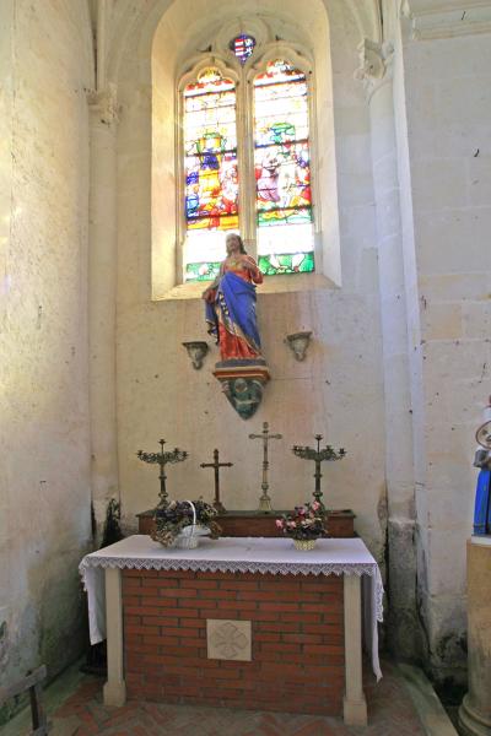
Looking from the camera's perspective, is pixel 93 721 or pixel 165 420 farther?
pixel 165 420

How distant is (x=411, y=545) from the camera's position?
4.82 meters

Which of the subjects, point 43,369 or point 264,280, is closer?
point 43,369

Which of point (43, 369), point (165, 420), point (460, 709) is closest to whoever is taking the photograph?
point (460, 709)

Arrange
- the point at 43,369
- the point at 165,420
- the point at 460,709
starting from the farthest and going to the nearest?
the point at 165,420, the point at 43,369, the point at 460,709

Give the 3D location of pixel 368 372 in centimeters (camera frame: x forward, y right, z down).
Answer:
(529, 114, 4)

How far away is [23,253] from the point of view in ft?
14.5

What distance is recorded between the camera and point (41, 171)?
4766mm

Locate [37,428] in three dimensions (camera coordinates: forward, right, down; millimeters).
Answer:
(4477, -1632, 476)

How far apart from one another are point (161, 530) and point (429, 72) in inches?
167

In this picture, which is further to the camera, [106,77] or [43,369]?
[106,77]

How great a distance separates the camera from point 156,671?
4051 mm

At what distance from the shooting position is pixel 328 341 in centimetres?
539

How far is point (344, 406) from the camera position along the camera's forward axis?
5301 mm

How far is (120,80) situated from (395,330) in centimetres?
403

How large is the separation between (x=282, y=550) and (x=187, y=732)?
131 cm

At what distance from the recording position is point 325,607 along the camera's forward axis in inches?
153

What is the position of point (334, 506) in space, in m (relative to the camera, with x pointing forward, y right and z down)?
(5.20, 0.81, 1.26)

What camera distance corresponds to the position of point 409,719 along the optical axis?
3.73 meters

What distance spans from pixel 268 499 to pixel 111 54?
4.91 m

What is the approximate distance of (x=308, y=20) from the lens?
632cm

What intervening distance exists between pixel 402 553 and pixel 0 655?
125 inches

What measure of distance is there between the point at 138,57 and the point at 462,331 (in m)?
4.59
